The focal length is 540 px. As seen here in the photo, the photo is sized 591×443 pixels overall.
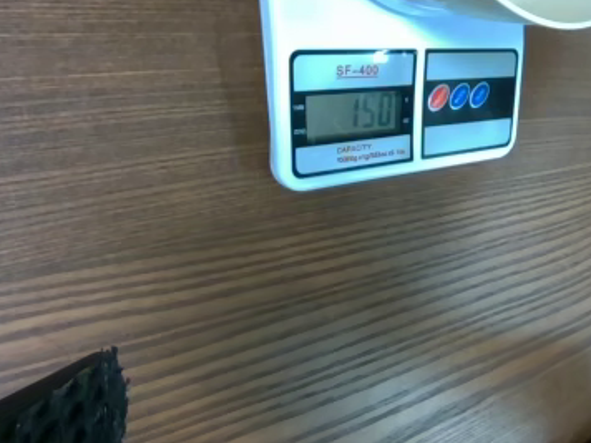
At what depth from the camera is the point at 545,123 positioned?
0.327 metres

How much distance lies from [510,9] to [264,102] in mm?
116

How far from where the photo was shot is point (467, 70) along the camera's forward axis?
0.267 meters

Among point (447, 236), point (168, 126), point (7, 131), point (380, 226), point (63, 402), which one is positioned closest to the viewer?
point (63, 402)

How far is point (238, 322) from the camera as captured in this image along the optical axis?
0.844ft

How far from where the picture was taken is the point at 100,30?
21.3 cm

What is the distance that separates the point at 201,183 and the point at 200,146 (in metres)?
0.016

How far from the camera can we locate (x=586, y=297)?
1.237 ft

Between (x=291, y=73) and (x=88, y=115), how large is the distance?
0.079 metres

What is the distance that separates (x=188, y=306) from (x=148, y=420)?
5.1cm

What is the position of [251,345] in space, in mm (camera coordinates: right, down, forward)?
(-19, 58, 262)

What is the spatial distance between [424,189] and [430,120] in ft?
0.143

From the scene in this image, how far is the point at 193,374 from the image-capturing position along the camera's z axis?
25.3 centimetres

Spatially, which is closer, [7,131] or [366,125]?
[7,131]

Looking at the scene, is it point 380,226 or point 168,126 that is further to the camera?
point 380,226

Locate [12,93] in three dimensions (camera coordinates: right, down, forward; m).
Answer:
(-0.098, -0.045, 0.205)

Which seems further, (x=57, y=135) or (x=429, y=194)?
(x=429, y=194)

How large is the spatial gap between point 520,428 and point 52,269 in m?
0.313

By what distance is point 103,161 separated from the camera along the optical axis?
0.222 meters

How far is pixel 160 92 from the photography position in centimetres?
22.5

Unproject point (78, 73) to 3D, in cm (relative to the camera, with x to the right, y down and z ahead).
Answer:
(-7.9, -5.5, 21.2)

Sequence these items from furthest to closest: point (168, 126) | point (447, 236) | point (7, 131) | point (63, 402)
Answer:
point (447, 236)
point (168, 126)
point (7, 131)
point (63, 402)

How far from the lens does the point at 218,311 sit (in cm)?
25.2
